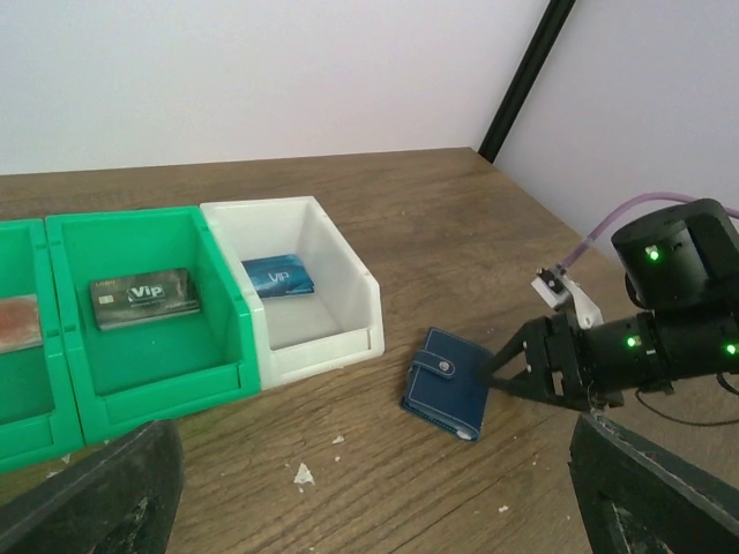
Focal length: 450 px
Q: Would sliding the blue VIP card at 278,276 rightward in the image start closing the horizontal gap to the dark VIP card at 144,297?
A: no
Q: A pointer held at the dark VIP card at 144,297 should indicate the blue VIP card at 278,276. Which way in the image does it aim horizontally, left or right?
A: right
